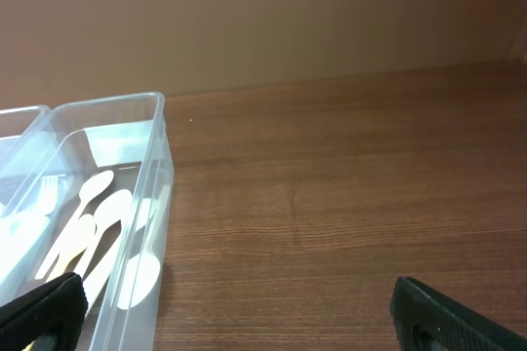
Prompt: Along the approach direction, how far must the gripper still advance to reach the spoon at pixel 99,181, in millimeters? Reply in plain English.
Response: Projected onto the approach axis, the distance from the fingertips to the spoon at pixel 99,181 comes to 277 mm.

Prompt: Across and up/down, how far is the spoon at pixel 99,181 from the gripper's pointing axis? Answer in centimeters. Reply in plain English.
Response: Aligning the claw with the spoon at pixel 99,181 in the end effector's frame takes 17 cm to the left and 10 cm down.

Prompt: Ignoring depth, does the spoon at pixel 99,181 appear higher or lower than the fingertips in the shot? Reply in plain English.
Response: In the shot, the spoon at pixel 99,181 appears higher than the fingertips.

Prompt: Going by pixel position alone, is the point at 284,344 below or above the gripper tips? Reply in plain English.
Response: In the image, the point at 284,344 is below the gripper tips.

